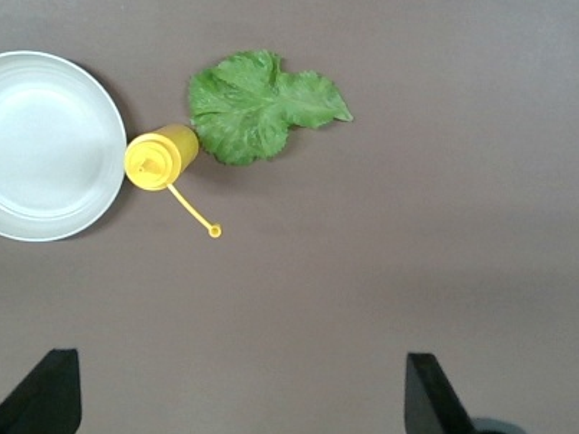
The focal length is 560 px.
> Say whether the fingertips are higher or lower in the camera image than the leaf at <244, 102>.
lower
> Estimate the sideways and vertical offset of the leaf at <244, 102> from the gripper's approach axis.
left 2.7 cm and up 7.4 cm
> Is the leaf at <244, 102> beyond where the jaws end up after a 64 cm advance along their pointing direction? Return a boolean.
false
